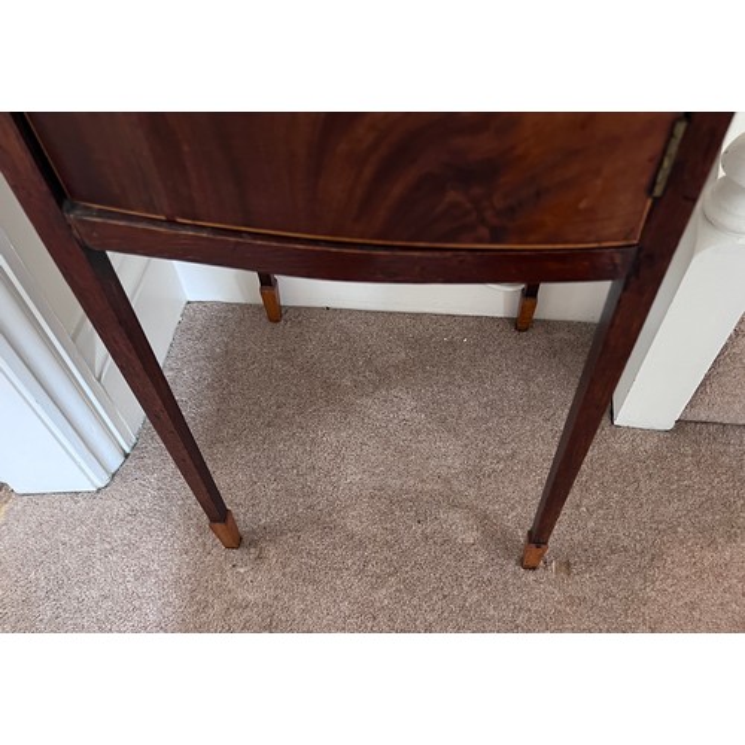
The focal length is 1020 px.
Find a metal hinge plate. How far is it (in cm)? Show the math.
Position in the image: (669, 157)
Edges: (654, 198), (683, 118)
Size in the image = sqrt((683 - 654)**2 + (198 - 118)**2) = 85 px
Physical size ~ 4.9 cm
Depth = focal length * physical size / size in the image = 1020 * 4.9 / 85 = 58.8 cm
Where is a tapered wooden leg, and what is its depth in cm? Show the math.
Position in the image: (625, 319)
Edges: (526, 565), (709, 118)
Size in the image = sqrt((709 - 526)**2 + (565 - 118)**2) = 483 px
Physical size ~ 32.3 cm
Depth = focal length * physical size / size in the image = 1020 * 32.3 / 483 = 68.2 cm
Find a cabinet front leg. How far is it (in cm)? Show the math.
Position in the image: (154, 391)
Edges: (82, 251), (234, 546)
Size in the image = sqrt((234 - 82)**2 + (546 - 251)**2) = 332 px
Physical size ~ 26.0 cm
Depth = focal length * physical size / size in the image = 1020 * 26.0 / 332 = 79.9 cm
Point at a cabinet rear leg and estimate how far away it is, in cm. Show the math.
Position in the image: (270, 297)
Edges: (265, 274), (276, 322)
Size in the image = sqrt((276 - 265)**2 + (322 - 274)**2) = 49 px
Physical size ~ 5.9 cm
Depth = focal length * physical size / size in the image = 1020 * 5.9 / 49 = 122.8 cm
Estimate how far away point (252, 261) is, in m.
0.67
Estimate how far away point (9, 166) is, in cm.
63.1
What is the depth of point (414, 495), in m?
1.08
